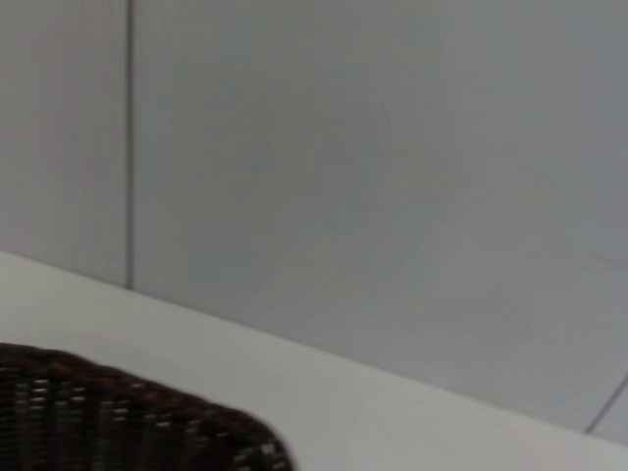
| depth reading for the surface at x=74, y=308 | 51 cm |
| distance camera to the surface at x=161, y=40 | 39 cm |
| range to the surface at x=441, y=209 | 42 cm |
